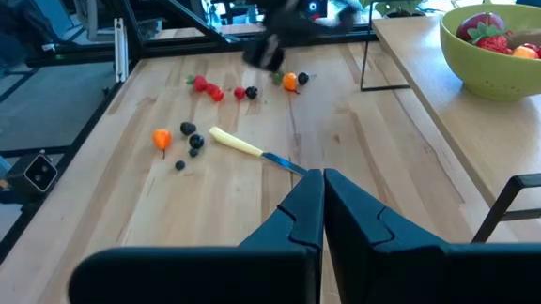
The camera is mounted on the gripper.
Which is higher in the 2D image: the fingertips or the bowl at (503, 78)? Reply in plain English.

The bowl at (503, 78) is higher in the 2D image.

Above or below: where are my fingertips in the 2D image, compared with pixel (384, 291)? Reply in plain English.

In the 2D image, the fingertips are above pixel (384, 291).

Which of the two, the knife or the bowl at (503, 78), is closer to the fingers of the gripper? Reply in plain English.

Go with the bowl.

